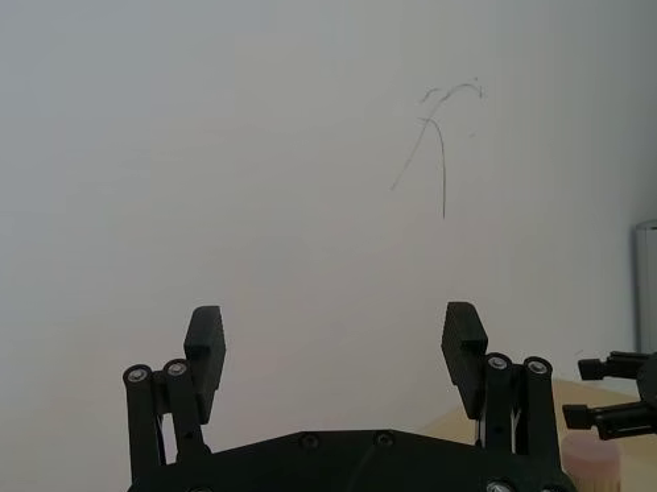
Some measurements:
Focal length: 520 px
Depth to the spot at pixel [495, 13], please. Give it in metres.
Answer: 0.628 metres.
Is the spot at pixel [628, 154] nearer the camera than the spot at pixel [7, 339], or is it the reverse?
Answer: The spot at pixel [7, 339].
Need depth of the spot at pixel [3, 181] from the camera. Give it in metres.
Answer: 0.309 metres.
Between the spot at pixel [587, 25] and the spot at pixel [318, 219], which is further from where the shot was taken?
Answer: The spot at pixel [587, 25].
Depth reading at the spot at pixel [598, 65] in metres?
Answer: 0.802 metres.
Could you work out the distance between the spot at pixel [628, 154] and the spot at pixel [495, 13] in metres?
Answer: 0.424 metres.
